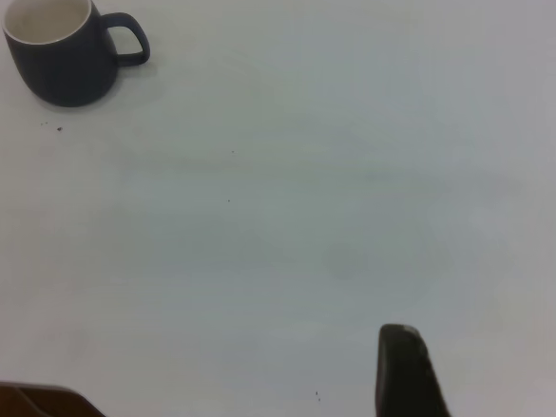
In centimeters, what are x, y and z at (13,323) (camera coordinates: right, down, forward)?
(-21.3, 9.3, 47.1)

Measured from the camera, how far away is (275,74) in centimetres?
58.6

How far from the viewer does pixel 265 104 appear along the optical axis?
1.869ft

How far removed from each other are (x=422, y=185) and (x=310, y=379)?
201 mm

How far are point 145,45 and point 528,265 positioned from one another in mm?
403

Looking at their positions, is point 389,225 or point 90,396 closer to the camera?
point 90,396

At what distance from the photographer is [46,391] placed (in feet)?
1.468

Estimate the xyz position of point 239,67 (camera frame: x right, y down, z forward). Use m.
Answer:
(-0.039, -0.144, 0.591)

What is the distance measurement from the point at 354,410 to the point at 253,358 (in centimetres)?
8.6

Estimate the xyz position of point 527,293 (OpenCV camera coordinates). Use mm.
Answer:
(203, 69, 477)

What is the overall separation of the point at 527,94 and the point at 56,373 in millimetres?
494

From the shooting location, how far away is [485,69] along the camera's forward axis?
1.921 ft

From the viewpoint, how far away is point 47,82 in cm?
53.5

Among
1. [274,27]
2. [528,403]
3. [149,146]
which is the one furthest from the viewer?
[274,27]

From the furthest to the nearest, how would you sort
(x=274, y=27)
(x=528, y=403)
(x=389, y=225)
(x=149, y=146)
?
(x=274, y=27)
(x=149, y=146)
(x=389, y=225)
(x=528, y=403)

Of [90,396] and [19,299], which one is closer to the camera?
[90,396]

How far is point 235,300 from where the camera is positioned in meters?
0.477

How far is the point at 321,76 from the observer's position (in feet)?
1.917

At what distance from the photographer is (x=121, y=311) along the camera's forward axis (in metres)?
0.474

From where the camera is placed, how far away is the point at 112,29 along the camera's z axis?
0.611 metres

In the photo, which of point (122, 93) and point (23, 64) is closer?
point (23, 64)

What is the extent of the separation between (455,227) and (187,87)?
0.291 meters

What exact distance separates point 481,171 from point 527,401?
0.661 feet
